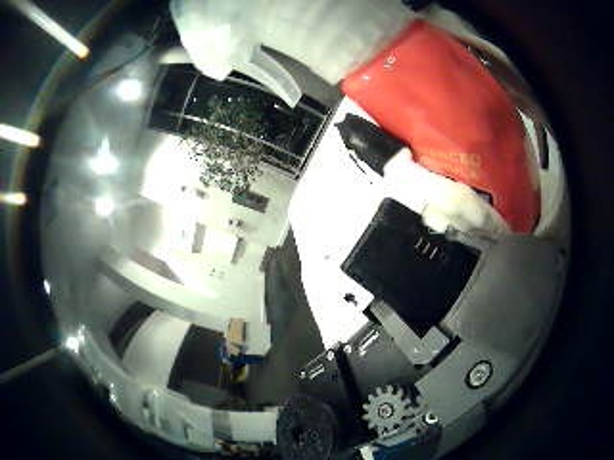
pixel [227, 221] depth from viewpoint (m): 2.9
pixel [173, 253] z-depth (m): 2.9
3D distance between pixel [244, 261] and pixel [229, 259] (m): 0.4
